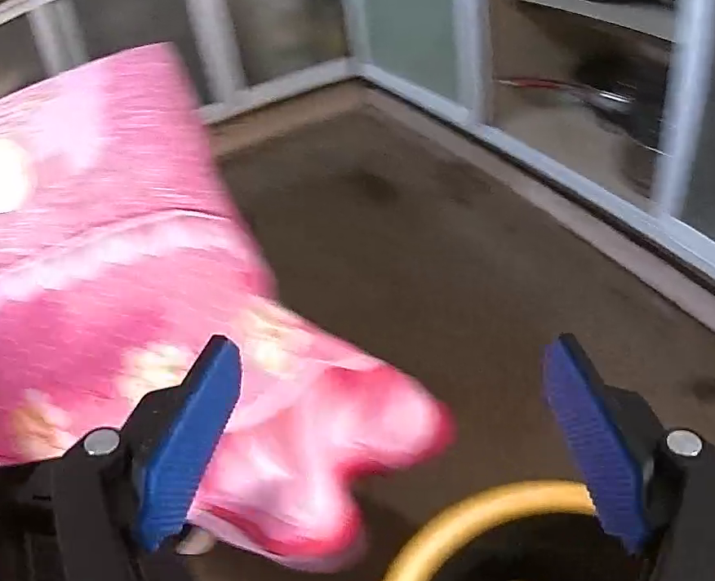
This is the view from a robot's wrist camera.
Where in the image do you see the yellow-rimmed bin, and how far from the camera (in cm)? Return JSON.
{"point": [396, 577], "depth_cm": 38.6}
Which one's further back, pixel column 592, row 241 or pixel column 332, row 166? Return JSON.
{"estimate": "pixel column 332, row 166"}
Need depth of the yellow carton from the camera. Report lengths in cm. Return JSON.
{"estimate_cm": null}
